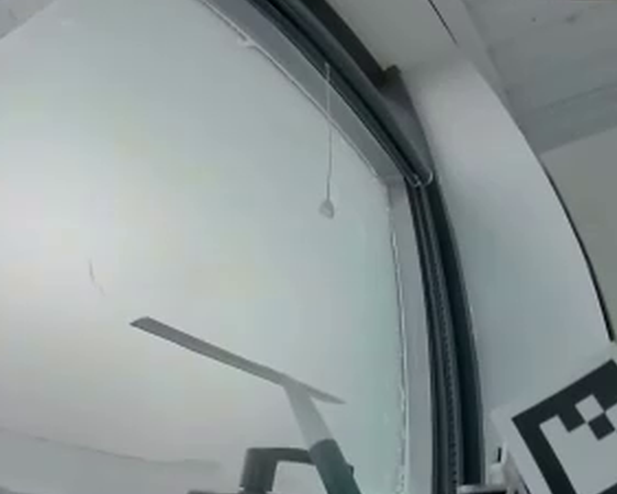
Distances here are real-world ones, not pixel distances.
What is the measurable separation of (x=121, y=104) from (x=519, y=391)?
694mm

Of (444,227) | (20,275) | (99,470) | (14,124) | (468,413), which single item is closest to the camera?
(99,470)

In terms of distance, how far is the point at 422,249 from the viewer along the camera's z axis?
71.8 cm

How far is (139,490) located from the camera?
0.513ft

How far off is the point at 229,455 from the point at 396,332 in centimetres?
44.5

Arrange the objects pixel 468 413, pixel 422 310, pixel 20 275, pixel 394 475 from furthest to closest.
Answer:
pixel 422 310 > pixel 468 413 > pixel 394 475 > pixel 20 275

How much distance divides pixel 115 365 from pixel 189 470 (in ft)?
0.318

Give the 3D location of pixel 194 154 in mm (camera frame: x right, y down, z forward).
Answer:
(-117, -103, 356)

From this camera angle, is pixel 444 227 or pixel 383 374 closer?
pixel 383 374

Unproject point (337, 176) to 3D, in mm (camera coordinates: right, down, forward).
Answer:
(53, -130, 647)

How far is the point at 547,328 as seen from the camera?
0.539m

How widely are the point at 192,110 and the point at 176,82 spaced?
0.149ft

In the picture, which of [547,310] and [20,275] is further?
[547,310]

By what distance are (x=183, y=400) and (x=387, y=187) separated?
767mm

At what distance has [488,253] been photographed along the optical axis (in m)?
0.704

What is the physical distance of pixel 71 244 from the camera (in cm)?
20.6

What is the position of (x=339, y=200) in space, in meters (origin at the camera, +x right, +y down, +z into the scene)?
(0.053, -0.080, 0.607)

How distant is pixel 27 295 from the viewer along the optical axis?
0.544 ft

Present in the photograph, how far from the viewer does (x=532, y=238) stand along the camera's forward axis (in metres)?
0.657

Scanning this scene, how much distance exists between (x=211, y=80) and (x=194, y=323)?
355 mm

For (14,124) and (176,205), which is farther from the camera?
(176,205)

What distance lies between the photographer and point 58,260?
193 millimetres

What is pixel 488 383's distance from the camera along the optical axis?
1.799 ft
